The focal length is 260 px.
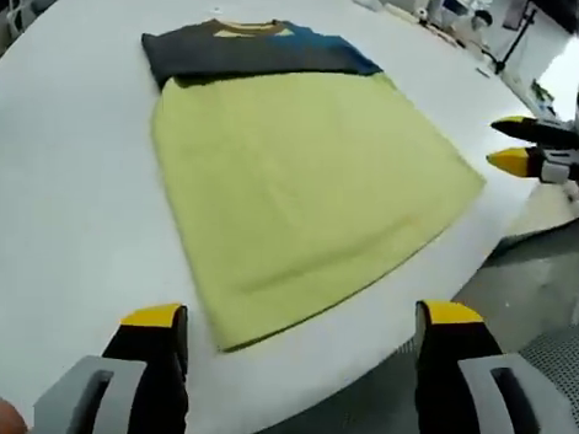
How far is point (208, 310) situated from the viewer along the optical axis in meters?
0.141

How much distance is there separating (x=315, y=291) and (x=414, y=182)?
16.3 centimetres

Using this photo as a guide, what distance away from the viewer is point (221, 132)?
20.9 centimetres

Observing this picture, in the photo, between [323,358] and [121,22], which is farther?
[121,22]

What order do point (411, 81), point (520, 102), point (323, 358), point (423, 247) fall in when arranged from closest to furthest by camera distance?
point (323, 358) < point (423, 247) < point (411, 81) < point (520, 102)

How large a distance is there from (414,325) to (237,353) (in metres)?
0.127

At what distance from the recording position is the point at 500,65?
4.150 ft

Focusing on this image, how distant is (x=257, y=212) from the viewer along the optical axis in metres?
0.182

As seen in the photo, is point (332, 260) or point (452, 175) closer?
point (332, 260)

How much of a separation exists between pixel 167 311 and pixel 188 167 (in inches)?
4.58

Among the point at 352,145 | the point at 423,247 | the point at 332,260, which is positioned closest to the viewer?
the point at 332,260

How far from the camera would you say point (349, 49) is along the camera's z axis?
37.1 centimetres

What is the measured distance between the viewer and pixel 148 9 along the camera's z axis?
33.0cm

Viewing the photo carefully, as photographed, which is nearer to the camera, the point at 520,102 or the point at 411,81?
the point at 411,81

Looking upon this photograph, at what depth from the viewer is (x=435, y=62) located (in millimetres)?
593

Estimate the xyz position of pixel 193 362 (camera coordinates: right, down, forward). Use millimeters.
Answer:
(-54, 82, 124)

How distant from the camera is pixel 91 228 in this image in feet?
0.458

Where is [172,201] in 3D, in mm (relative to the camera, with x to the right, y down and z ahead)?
(-81, -10, 168)

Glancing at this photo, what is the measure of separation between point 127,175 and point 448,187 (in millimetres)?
321

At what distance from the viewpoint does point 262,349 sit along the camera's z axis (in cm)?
13.8

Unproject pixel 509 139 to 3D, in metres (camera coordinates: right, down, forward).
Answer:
(0.563, -0.183, 0.468)

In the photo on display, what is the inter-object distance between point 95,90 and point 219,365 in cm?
28.2

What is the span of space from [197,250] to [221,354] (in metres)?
0.066
